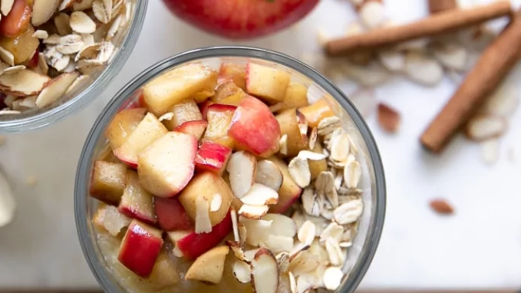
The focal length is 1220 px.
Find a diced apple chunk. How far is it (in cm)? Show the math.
Location: (178, 87)
Edges: (145, 101), (214, 70)
Apparent size = √((214 - 145)² + (101 - 70)²) = 76 px
Actual size ≈ 2.5 cm
Distance = focal length · actual size / apparent size = 1220 · 2.5 / 76 = 40.1 cm
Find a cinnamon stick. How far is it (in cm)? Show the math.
Location: (417, 29)
Edges: (324, 50), (509, 7)
Apparent size = √((509 - 324)² + (50 - 7)²) = 190 px
Actual size ≈ 7.4 cm
Distance = focal length · actual size / apparent size = 1220 · 7.4 / 190 = 47.5 cm
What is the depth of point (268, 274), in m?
0.390
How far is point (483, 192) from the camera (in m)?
0.482
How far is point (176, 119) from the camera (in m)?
0.403
